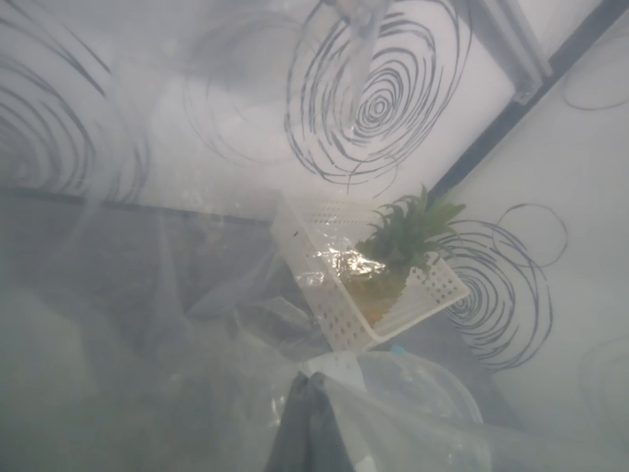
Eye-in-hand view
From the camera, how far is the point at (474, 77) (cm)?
48.0 centimeters.
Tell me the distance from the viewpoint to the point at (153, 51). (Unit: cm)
27.5 centimeters.
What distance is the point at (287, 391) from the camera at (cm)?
29.2 centimeters.
